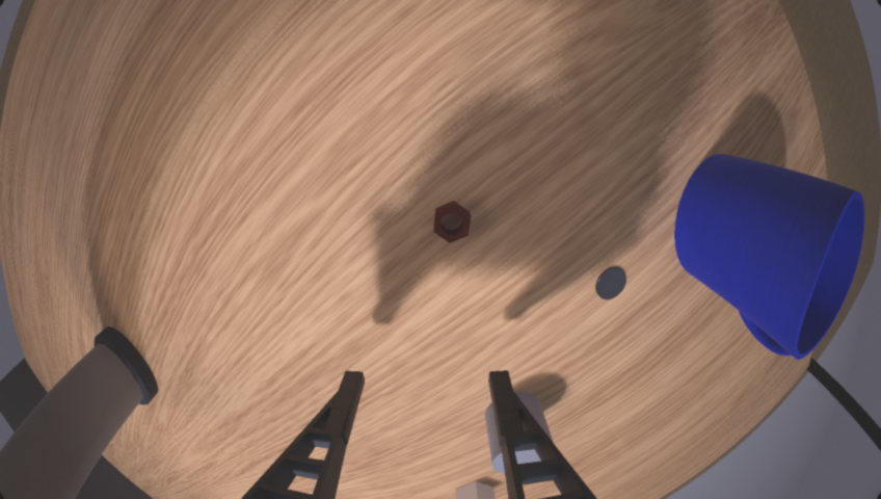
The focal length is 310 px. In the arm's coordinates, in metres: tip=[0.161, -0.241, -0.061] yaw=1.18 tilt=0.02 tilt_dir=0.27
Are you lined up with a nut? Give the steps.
Nut: pixel (457, 231)
Spot straight below the gripper: (427, 338)
Gap right in the picture: about 0.017 m
Gap up in the picture: about 0.064 m
Picture right, in the arm's axes = (cos(yaw), sin(yaw)) = (cos(1.18), sin(1.18)) = (0.381, 0.925)
Picture up, in the arm's axes = (-sin(yaw), cos(yaw)) = (-0.925, 0.381)
Move = gap right * picture right + gap up * picture up = 0.017 * (0.381, 0.925) + 0.064 * (-0.925, 0.381) = (-0.053, 0.040) m
New position = tip + move = (0.161, -0.241) + (-0.053, 0.040) = (0.108, -0.201) m
Distance to move = sqrt((-0.053)^2 + 0.040^2) = 0.066 m
Lined up (within 0.02 m)? 0.066 >= 0.02, so no
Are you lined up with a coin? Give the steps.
Coin: pixel (611, 283)
Spot straight below the gripper: (427, 338)
Gap right in the picture: about 0.106 m
Gap up in the picture: about 0.031 m
Picture right, in the arm's axes = (cos(yaw), sin(yaw)) = (cos(1.18), sin(1.18)) = (0.381, 0.925)
Picture up, in the arm's axes = (-sin(yaw), cos(yaw)) = (-0.925, 0.381)
Move = gap right * picture right + gap up * picture up = 0.106 * (0.381, 0.925) + 0.031 * (-0.925, 0.381) = (0.012, 0.110) m
New position = tip + move = (0.161, -0.241) + (0.012, 0.110) = (0.173, -0.131) m
Distance to move = sqrt(0.012^2 + 0.110^2) = 0.111 m
Lined up (within 0.02 m)? 0.111 >= 0.02, so no
